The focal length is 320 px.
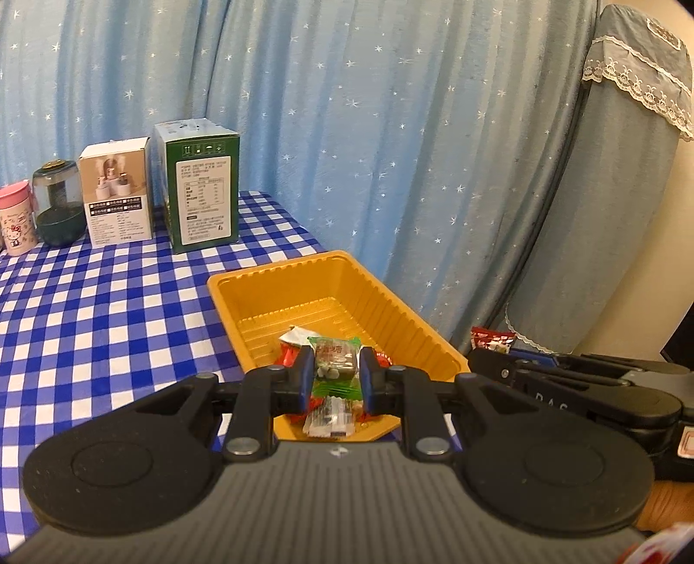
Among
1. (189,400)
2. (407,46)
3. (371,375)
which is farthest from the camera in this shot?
(407,46)

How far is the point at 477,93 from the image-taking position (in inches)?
32.32

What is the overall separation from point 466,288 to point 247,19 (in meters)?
1.168

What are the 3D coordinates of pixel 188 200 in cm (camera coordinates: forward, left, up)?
(49.5, 25.1, 12.5)

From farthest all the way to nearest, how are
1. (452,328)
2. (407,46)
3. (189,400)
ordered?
1. (452,328)
2. (407,46)
3. (189,400)

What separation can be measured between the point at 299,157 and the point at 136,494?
90.1 cm

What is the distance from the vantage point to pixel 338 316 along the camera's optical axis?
18.49 inches

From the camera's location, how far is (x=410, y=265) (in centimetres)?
118.0

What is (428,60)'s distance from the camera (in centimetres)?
78.0

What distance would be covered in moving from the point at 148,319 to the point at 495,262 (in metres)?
1.241

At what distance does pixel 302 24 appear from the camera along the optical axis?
25.31 inches

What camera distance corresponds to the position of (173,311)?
418mm

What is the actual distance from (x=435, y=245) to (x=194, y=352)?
0.929 meters

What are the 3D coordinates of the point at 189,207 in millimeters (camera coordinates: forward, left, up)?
(503, 252, 115)

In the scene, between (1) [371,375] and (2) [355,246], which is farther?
(2) [355,246]

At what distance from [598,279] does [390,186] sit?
2.674 feet

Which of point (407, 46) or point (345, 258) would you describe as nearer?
point (345, 258)

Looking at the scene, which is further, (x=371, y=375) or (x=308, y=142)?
(x=308, y=142)

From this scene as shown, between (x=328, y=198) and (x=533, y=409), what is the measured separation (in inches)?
36.62

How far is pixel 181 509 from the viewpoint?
3.9cm

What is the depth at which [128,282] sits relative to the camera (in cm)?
44.4

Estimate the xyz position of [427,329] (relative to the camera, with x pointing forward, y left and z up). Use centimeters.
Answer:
(37.1, -10.7, -6.5)

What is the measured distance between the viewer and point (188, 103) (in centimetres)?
66.5
